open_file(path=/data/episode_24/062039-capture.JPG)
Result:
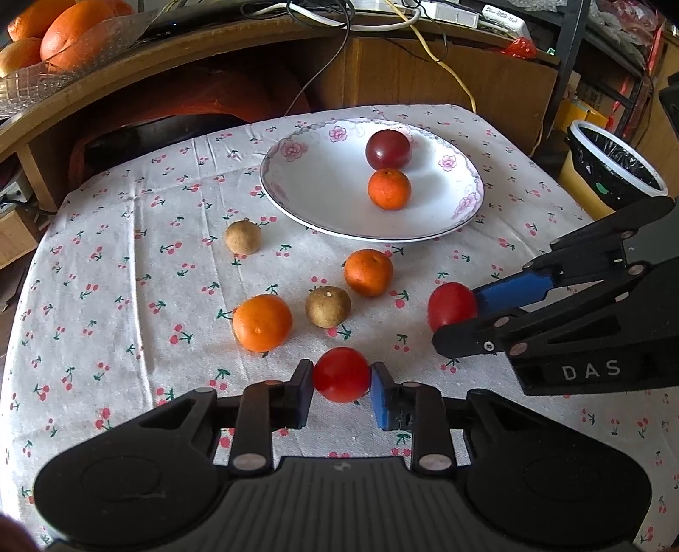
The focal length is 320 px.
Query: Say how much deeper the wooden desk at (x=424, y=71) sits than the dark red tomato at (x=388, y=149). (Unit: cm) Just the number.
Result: 9.3
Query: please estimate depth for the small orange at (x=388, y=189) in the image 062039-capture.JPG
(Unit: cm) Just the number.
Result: 22.5
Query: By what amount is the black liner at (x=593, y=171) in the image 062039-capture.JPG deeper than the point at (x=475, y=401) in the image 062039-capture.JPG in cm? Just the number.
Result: 32.4
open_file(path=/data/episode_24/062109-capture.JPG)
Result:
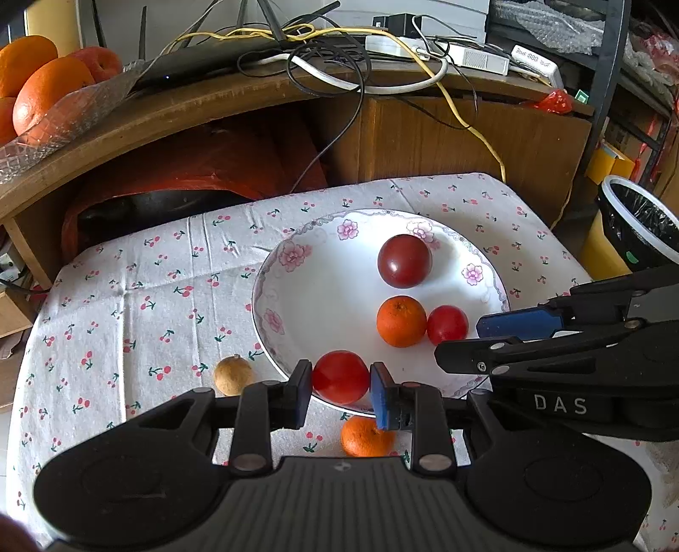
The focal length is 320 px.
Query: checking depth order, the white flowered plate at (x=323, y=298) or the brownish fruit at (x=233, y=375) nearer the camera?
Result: brownish fruit
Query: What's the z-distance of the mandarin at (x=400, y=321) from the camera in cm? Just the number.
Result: 19.8
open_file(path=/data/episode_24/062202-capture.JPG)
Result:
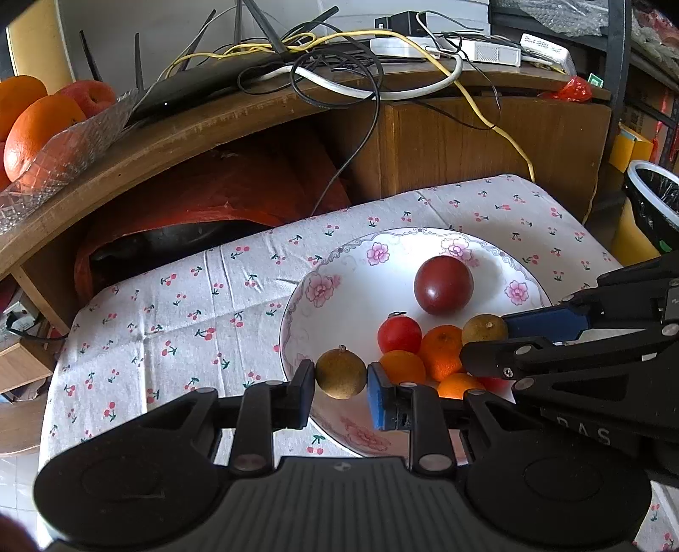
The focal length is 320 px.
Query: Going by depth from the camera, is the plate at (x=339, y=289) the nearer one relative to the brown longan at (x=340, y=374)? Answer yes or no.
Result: no
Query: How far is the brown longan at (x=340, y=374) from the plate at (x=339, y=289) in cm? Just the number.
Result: 9.6
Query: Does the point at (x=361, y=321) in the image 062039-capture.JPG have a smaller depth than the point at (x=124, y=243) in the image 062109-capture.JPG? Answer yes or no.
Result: yes
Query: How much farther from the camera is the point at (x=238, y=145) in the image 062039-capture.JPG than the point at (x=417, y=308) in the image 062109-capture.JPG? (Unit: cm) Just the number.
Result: 9.5
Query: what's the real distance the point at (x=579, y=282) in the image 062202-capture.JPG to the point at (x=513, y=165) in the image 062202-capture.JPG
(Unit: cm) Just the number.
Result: 18.8
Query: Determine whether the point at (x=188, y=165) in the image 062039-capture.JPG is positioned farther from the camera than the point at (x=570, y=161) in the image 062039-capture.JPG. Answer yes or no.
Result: no
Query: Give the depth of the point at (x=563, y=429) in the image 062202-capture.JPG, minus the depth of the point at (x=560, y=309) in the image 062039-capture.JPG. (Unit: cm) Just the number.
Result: -3.1
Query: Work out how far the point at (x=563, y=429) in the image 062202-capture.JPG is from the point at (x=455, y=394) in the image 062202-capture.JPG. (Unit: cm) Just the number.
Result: 9.1
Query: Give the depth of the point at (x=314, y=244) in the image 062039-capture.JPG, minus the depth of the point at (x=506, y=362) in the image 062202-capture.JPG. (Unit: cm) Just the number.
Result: 11.1
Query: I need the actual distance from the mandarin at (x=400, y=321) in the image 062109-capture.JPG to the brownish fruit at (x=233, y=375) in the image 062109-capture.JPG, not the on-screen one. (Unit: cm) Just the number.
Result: 11.1
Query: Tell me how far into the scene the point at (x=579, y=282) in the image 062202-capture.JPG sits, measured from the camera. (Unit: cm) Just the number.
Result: 22.6
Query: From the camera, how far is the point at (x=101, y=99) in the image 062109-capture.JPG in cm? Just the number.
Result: 16.9
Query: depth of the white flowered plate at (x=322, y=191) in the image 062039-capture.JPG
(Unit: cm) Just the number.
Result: 25.6
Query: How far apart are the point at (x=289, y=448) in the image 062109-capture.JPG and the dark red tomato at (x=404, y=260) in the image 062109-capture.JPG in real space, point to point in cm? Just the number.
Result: 15.0
